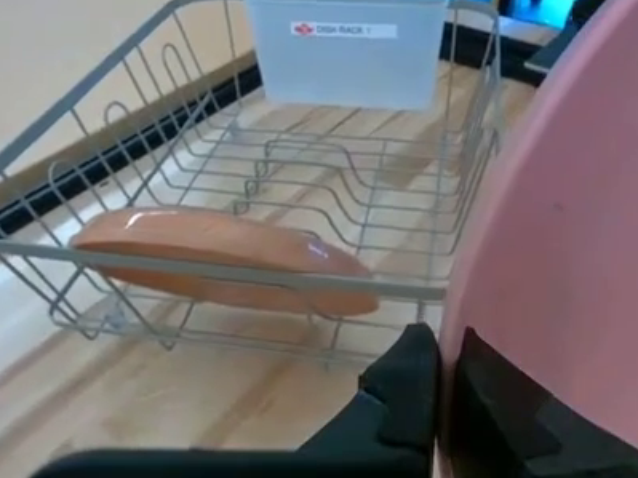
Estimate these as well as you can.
Estimate depth: the spot at pixel <397, 64>. In millimetres, please.
The depth is 505 millimeters.
Check whether the distance from the camera to the spot at pixel <520, 269> exceeds 80 millimeters. Return a boolean.
True
What depth does the camera see the spot at pixel <240, 246> at? In millimetres, please.
I'd estimate 278 millimeters.
